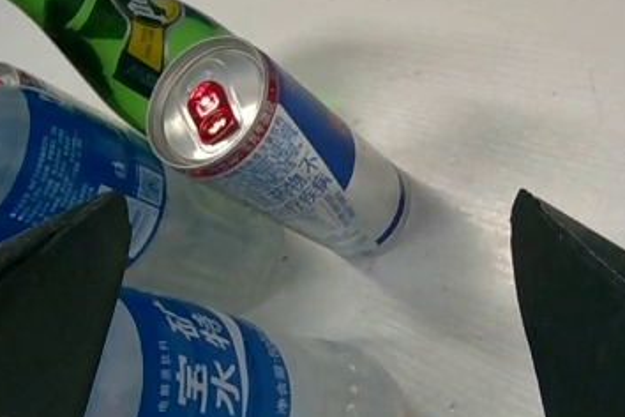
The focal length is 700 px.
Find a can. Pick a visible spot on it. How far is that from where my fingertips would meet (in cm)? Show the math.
Where the fingertips would meet: pixel (315, 211), depth ≈ 14.9 cm
Can: pixel (233, 124), depth ≈ 23.4 cm
Forward = object depth − fingertip depth = 23.4 − 14.9 = 8.5 cm
Right of the fingertips ≈ -3.1 cm
Down from the fingertips ≈ -1.9 cm
Distance = √(forward² + right² + down²) = √(8.5² + (-3.1)² + (-1.9)²) = 9.2 cm
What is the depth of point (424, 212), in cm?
33.7
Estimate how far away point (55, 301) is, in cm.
11.3
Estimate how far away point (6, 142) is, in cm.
23.2
